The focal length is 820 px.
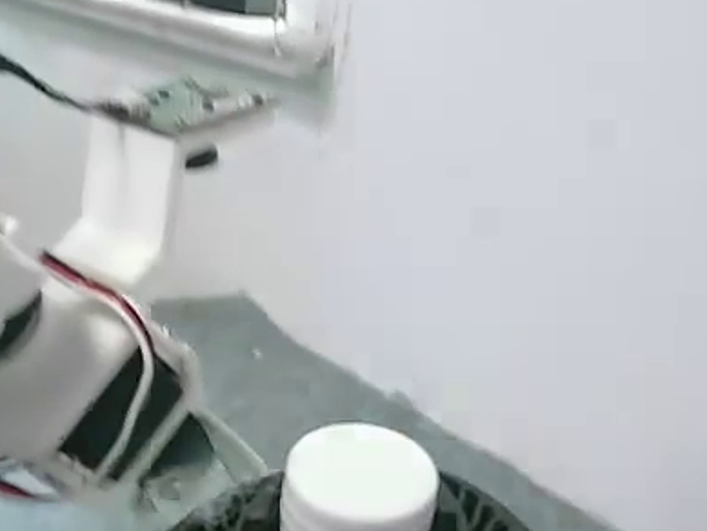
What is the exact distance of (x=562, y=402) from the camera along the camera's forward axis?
620 millimetres

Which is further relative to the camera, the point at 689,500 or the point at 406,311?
the point at 406,311

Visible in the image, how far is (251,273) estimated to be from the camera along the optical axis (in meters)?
0.879

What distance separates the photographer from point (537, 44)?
1.967ft

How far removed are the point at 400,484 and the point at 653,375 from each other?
499mm

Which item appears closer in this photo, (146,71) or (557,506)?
(557,506)

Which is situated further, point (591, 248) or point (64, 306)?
point (591, 248)

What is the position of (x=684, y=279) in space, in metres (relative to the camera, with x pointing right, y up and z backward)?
(0.222, -0.009, -0.540)

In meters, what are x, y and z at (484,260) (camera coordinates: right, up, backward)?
(0.106, 0.004, -0.658)

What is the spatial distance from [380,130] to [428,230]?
98mm

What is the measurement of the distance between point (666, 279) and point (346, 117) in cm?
32.8

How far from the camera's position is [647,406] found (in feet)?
1.864

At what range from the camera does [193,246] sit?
95.0cm

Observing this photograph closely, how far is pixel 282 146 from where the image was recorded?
817 millimetres

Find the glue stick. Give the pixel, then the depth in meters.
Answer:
[351,490], 0.109 meters

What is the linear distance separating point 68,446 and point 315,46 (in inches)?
22.39

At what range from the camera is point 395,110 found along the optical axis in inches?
27.76

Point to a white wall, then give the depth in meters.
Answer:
(675, 160), 0.536 meters

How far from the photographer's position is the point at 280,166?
32.31 inches
